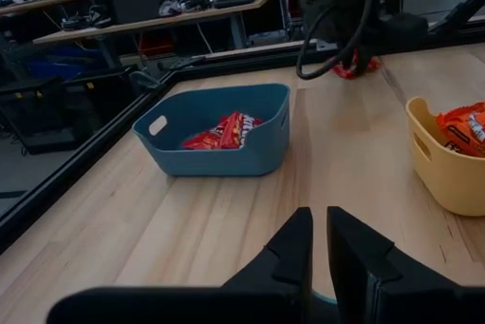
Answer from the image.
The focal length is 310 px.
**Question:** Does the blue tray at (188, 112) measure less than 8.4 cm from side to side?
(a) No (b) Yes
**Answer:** (a)

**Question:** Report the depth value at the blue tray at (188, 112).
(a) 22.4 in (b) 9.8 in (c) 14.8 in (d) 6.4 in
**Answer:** (c)

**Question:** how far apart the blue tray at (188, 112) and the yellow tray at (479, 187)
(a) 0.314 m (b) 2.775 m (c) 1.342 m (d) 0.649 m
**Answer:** (a)

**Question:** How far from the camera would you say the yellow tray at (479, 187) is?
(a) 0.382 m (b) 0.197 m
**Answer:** (b)

